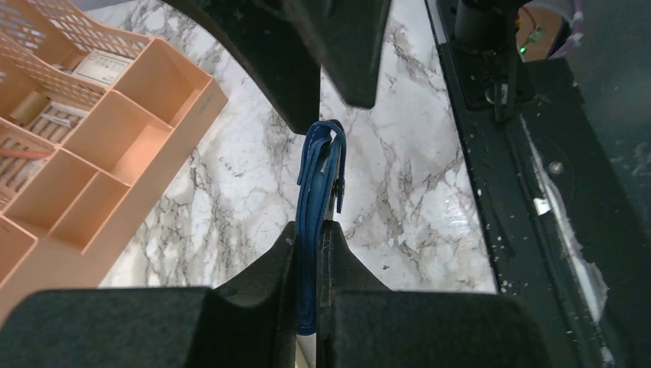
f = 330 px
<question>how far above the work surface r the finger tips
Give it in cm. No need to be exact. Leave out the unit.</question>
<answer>18</answer>
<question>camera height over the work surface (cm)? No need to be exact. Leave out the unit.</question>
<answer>31</answer>
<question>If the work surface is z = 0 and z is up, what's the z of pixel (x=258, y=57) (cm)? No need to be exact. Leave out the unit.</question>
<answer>20</answer>
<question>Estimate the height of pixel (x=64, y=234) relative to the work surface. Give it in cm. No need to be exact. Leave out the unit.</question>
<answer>5</answer>
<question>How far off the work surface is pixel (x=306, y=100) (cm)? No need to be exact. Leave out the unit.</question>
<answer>18</answer>
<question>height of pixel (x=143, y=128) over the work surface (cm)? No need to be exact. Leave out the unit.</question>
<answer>3</answer>
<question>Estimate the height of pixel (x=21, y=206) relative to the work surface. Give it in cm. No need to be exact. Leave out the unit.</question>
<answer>8</answer>
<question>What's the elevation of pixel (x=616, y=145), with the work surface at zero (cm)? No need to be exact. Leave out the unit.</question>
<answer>0</answer>
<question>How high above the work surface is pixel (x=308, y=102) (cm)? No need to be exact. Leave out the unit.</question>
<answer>17</answer>
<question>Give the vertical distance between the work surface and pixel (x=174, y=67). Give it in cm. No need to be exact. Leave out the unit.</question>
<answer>5</answer>
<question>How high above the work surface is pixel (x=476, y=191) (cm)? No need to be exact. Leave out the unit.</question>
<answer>0</answer>
